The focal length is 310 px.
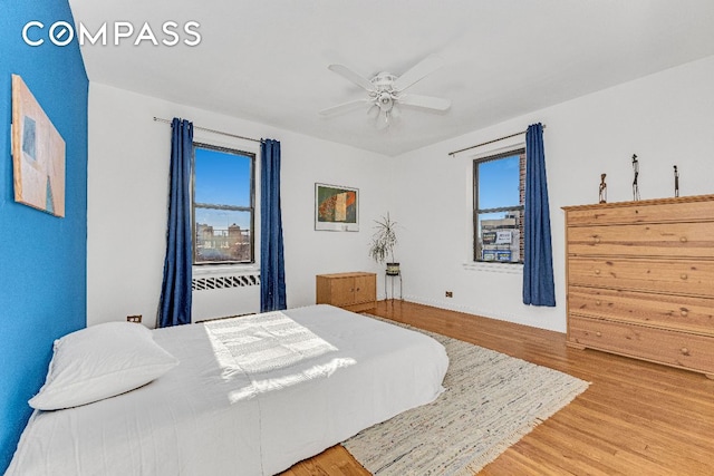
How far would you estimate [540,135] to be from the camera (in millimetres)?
3812

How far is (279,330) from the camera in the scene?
7.69 feet

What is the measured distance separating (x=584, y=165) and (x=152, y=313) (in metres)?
5.25

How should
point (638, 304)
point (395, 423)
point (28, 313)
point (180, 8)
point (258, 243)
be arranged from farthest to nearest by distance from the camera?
point (258, 243) > point (638, 304) > point (180, 8) > point (395, 423) > point (28, 313)

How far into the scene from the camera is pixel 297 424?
1498 millimetres

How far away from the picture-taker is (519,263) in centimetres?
426

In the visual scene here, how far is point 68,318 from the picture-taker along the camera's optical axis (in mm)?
2295

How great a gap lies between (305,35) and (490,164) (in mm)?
3298

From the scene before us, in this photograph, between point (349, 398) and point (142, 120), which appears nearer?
point (349, 398)

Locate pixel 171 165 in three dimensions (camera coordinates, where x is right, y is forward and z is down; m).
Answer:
(-2.18, 3.67, -0.85)

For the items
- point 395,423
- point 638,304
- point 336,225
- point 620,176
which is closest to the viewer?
point 395,423

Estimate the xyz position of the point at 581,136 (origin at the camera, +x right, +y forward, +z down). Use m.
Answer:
(2.59, 3.59, -1.17)

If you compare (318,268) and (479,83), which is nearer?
(479,83)

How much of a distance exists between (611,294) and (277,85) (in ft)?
12.8

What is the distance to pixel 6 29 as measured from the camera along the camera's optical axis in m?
1.14

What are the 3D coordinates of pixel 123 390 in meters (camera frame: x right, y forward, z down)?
(-1.03, 1.37, 0.67)

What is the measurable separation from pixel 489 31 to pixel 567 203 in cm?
228

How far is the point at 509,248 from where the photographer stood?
14.6ft

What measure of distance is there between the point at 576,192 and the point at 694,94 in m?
1.24

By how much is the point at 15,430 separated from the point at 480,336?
3622mm

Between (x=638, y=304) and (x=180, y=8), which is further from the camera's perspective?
(x=638, y=304)

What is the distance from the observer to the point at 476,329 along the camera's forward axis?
383 cm

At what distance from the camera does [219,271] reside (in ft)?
13.3
